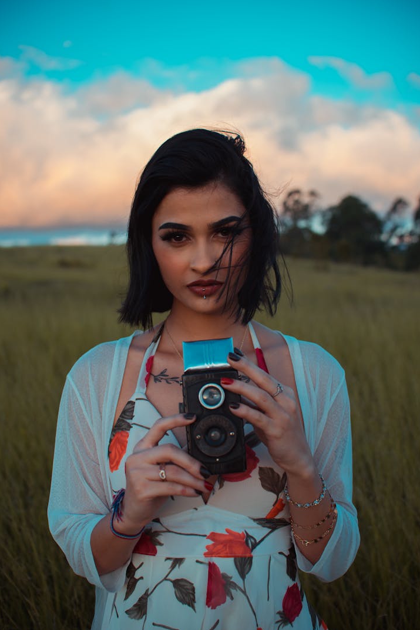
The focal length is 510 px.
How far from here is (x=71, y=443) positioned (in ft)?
4.30

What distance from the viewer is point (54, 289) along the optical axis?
14.8 metres

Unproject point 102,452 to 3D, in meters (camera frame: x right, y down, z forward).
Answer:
(-0.28, 0.35, 1.30)

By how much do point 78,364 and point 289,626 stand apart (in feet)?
2.82

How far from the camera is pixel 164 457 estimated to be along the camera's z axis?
3.40 ft

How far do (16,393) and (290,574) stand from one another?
3320 millimetres

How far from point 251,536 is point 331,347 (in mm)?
4617

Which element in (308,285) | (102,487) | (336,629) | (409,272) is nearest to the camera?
(102,487)

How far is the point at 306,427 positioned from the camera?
53.1 inches

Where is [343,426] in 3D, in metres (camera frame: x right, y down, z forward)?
(0.36, 0.30, 1.37)

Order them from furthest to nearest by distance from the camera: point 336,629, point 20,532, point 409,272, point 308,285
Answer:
point 409,272, point 308,285, point 20,532, point 336,629

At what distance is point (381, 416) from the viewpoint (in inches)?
145

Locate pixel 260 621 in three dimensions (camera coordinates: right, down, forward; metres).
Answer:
(0.12, 0.74, 1.22)

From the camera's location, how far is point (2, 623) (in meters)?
1.97

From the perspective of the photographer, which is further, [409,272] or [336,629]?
[409,272]

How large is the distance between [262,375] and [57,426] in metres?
0.59

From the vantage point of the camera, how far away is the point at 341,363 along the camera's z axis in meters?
5.15

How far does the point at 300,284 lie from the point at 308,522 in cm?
1590

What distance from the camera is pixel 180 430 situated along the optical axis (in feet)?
4.44

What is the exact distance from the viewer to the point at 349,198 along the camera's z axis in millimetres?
43984

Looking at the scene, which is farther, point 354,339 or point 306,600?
point 354,339

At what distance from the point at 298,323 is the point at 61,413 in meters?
5.94

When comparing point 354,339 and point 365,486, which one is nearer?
point 365,486
